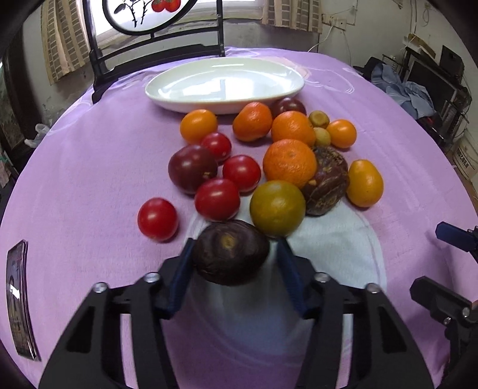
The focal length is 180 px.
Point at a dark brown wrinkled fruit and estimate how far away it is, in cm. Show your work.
Position in the image: (229, 251)
Endpoints: (198, 237), (259, 267)
Size in the image = sqrt((259 - 198)**2 + (267 - 237)**2) = 68 px
Physical size ~ 4.1 cm
Distance from the camera = focal length * physical size / size in the image = 180 * 4.1 / 68 = 10.9 cm
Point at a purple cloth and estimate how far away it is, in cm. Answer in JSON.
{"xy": [78, 195], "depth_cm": 15.1}
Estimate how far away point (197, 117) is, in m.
0.166
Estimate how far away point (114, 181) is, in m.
0.161
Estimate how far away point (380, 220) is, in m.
0.132
